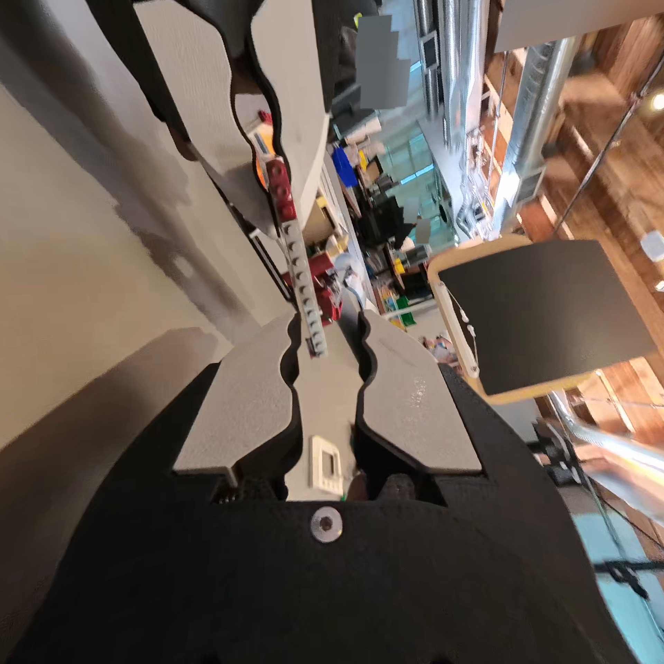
Work out how far the spot at pixel 626,46 is from the camera's viewpoint.
Options: 7150 millimeters | 4360 millimeters | 2658 millimeters | 1621 millimeters
=> 2658 millimeters
Work out how far the spot at pixel 553,345 is from the camera's viewpoint.
Options: 382 millimeters | 555 millimeters
=> 555 millimeters
Work out how far the spot at pixel 60,169 is from the camera's viewpoint.
Options: 76 millimeters | 123 millimeters
=> 123 millimeters
Work out how far the spot at pixel 314,327 is from the camera's viewpoint.
Options: 486 millimeters | 279 millimeters | 160 millimeters | 92 millimeters
=> 160 millimeters
Work out how far the spot at pixel 17,26 is from the camera's viewpoint.
Options: 594 millimeters | 275 millimeters | 128 millimeters
=> 128 millimeters
